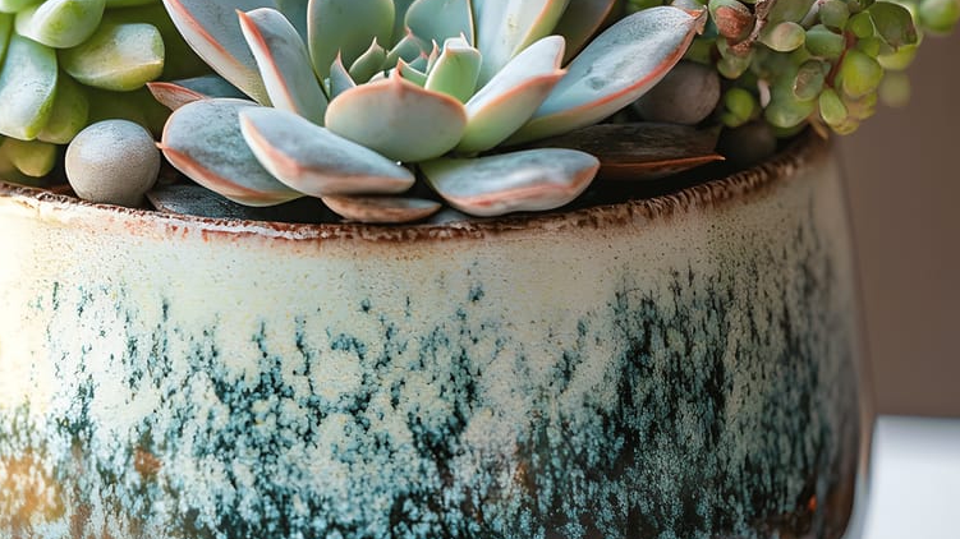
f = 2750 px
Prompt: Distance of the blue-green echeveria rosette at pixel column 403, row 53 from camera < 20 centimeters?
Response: no

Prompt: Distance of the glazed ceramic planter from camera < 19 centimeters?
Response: no

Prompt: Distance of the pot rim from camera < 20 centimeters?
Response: no

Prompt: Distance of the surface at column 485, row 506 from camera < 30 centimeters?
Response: no

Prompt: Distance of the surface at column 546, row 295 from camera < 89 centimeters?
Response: yes

